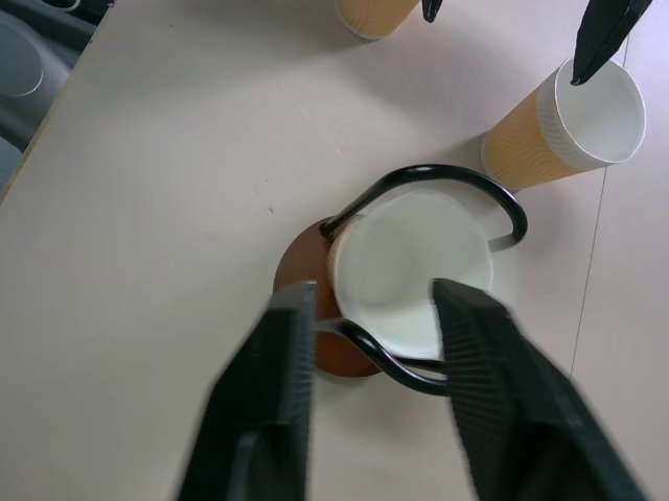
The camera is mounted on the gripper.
Estimate the real-world distance between the spot at 320,138 and the spot at 602,355.
(A) 6 in
(B) 12 in
Answer: (B)
the spot at 398,52 or the spot at 203,140 nearer to camera
(A) the spot at 203,140
(B) the spot at 398,52
Answer: (A)
Which is nearest the camera out of the spot at 602,355 and the spot at 89,112?
(A) the spot at 602,355
(B) the spot at 89,112
Answer: (B)
which is deeper the spot at 201,199 or the spot at 474,17
(A) the spot at 201,199
(B) the spot at 474,17
Answer: (B)
Report the depth value at the spot at 320,138.
(A) 12 in
(B) 18 in
Answer: (A)
